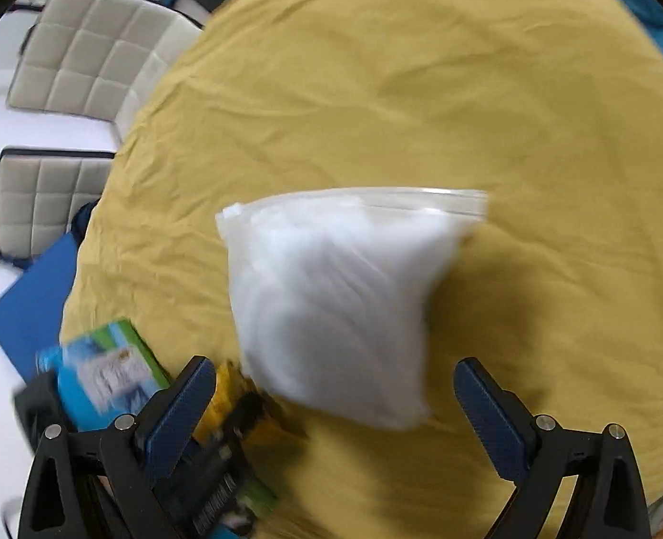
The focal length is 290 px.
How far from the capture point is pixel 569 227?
0.355 feet

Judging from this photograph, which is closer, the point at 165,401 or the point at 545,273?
the point at 165,401

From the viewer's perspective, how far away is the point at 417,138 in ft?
0.389

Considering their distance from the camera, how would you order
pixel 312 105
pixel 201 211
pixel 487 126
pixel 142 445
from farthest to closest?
pixel 201 211 > pixel 312 105 > pixel 487 126 > pixel 142 445

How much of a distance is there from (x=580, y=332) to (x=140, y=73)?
1.017m

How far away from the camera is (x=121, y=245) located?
0.217 metres

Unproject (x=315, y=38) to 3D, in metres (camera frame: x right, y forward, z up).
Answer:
(-0.009, 0.124, 0.127)

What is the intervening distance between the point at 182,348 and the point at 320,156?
19.5 cm

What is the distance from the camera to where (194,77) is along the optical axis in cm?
15.5

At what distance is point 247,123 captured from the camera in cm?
14.9

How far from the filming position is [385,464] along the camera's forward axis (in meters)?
0.173

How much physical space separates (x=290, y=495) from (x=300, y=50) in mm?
355

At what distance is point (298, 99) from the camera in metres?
0.136

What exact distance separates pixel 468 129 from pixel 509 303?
0.276 feet

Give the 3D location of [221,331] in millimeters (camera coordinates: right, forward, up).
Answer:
(-80, 198, -44)

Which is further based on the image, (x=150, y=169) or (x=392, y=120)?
(x=150, y=169)

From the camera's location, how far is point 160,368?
0.227 m
